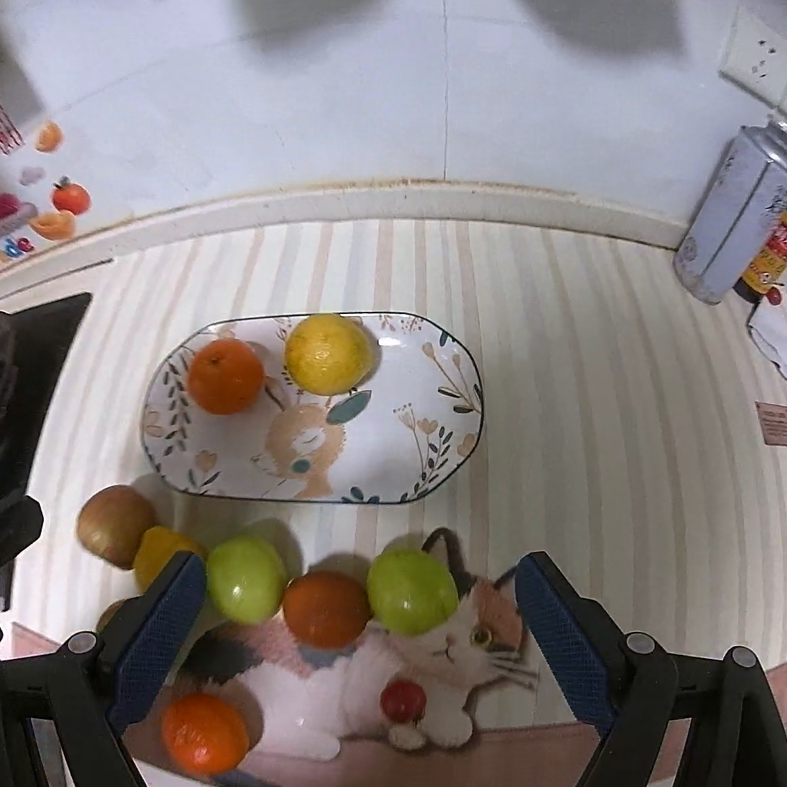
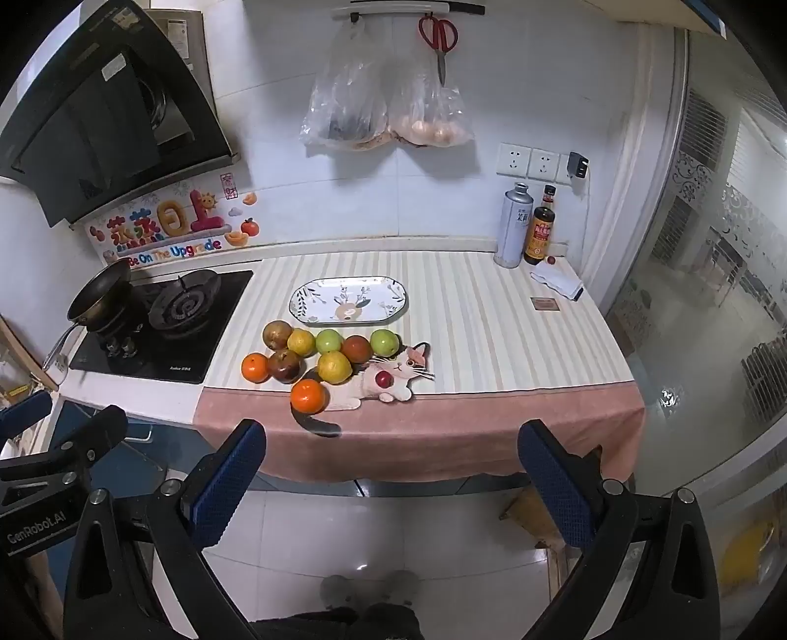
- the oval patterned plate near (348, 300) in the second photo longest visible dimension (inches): 11.2
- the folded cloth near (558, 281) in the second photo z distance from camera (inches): 29.5
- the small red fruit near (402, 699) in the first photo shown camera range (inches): 9.2
